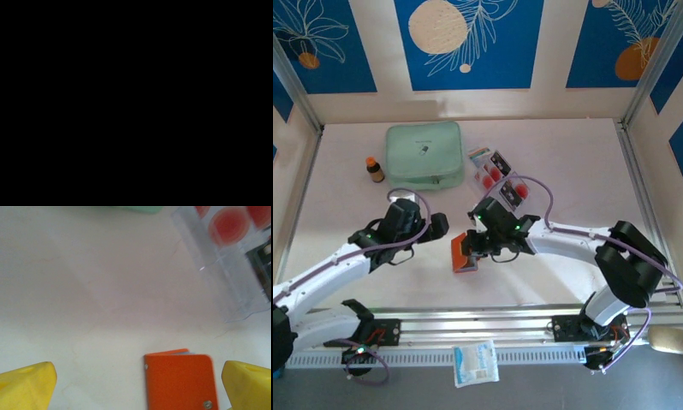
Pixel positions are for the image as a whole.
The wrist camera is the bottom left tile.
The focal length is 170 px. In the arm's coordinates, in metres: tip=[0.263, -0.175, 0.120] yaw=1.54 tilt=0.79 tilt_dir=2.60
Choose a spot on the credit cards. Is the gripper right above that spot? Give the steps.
Credit cards: pixel (181, 382)
Spot straight below the gripper: (97, 357)
Offset right in the image ~ 0.086 m
Offset up in the image ~ -0.027 m
Image right, in the arm's axes = (cos(yaw), sin(yaw)) = (cos(1.54), sin(1.54)) = (0.031, 1.000)
Image up, in the arm's axes = (-sin(yaw), cos(yaw)) = (-1.000, 0.031)
Move = offset right * image right + offset up * image up = 0.086 * (0.031, 1.000) + (-0.027) * (-1.000, 0.031) = (0.030, 0.085) m
Goal = tip + move = (0.263, -0.175) + (0.030, 0.085) = (0.293, -0.090) m
Distance to move = sqrt(0.030**2 + 0.085**2) = 0.090 m
Lined up (within 0.02 m)? 0.090 >= 0.02, so no
